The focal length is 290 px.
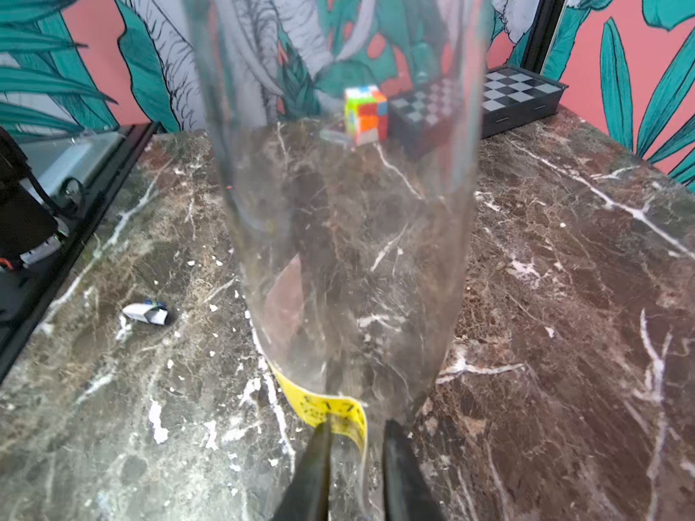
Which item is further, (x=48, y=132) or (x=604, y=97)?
(x=48, y=132)

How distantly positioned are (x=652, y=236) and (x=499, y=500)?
293mm

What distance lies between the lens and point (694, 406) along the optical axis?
0.621ft

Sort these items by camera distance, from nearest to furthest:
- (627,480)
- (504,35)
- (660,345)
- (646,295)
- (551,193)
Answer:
(627,480) < (660,345) < (646,295) < (551,193) < (504,35)

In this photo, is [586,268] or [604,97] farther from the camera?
[604,97]

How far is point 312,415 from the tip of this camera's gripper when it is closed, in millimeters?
29

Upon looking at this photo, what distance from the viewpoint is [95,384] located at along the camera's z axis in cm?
23.6

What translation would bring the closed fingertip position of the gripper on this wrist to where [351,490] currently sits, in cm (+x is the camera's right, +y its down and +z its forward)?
(0.0, 8.0, 8.4)

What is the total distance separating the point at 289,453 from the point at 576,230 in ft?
1.092

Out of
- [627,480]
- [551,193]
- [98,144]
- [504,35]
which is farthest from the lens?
[504,35]

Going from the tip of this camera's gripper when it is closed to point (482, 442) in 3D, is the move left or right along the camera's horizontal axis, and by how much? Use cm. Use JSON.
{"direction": "right", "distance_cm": 8.7}

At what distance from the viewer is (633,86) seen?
408 millimetres

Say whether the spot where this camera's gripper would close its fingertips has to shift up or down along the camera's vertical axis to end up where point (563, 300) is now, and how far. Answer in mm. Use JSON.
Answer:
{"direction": "up", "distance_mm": 20}

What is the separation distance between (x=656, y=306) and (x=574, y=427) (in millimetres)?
138

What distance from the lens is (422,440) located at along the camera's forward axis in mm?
191

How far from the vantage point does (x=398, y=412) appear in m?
0.155

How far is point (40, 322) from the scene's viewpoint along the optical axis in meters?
0.279

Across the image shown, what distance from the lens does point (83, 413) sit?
0.727ft

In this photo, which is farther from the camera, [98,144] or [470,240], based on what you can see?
[98,144]

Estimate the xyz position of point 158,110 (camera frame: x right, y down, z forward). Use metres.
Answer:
(-0.345, -0.255, 0.548)

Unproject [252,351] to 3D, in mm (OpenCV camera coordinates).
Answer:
(-79, 71, 244)

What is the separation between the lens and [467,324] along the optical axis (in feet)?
0.796

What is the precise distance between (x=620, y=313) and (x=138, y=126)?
73.7 centimetres

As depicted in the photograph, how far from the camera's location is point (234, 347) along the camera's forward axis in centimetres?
24.7

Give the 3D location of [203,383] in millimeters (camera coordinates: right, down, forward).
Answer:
(-113, 90, 229)

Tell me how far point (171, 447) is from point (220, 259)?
0.550ft

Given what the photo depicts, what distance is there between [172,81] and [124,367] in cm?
47.9
